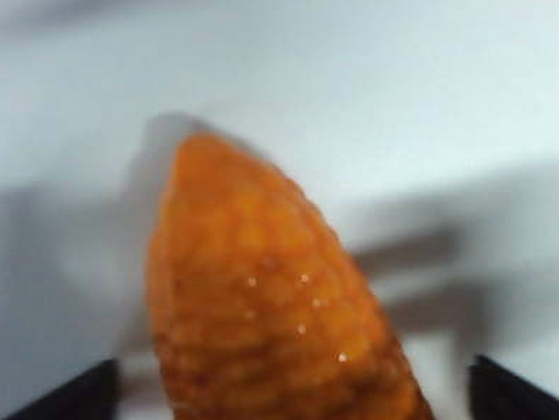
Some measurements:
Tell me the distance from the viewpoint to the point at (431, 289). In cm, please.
14.4 centimeters

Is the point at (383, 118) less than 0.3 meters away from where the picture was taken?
yes

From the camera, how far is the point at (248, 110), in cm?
13.8 centimeters

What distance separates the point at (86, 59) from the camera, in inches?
5.3 inches

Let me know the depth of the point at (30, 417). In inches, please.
4.0 inches

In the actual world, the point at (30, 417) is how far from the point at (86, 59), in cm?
7.1 centimeters

